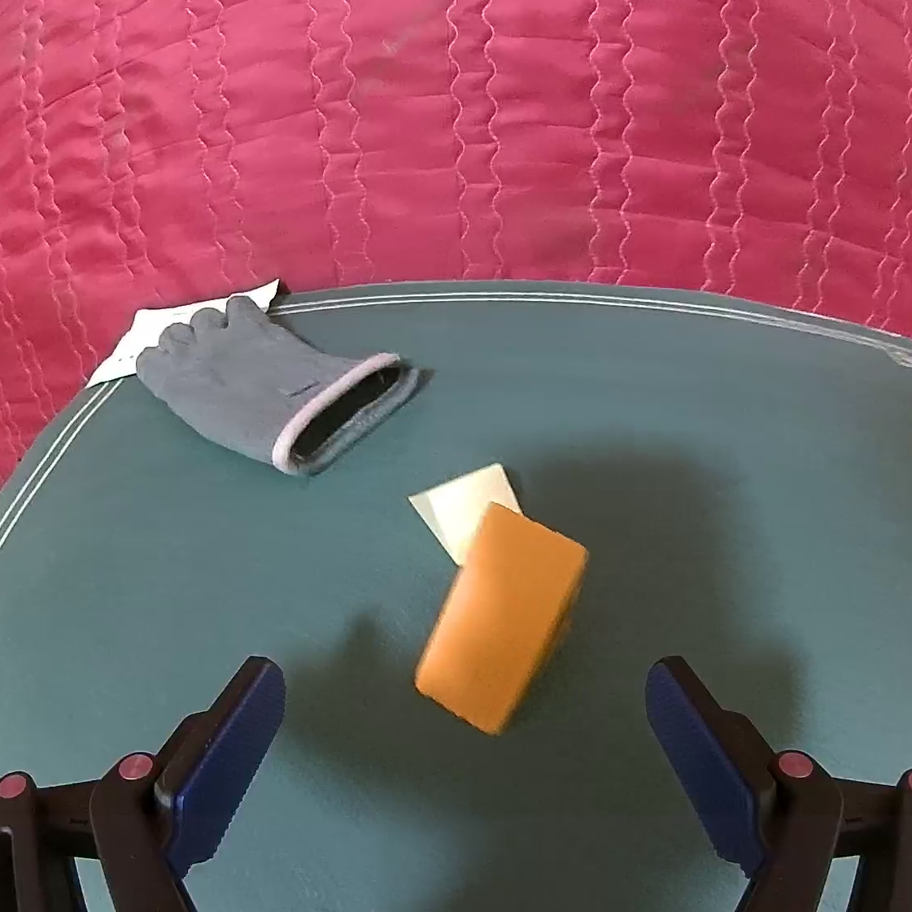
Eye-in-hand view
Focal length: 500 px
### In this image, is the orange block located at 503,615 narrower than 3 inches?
yes

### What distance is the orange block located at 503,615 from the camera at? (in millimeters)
Its depth is about 130 millimeters.

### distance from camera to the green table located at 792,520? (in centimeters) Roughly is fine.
Somewhere near 18 centimeters.

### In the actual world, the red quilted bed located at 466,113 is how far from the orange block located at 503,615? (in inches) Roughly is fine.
Roughly 13 inches in a straight line.

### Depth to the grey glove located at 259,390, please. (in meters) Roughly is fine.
Estimated at 0.23 meters.

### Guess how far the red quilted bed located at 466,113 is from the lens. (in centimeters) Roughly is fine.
Roughly 27 centimeters from the viewpoint.

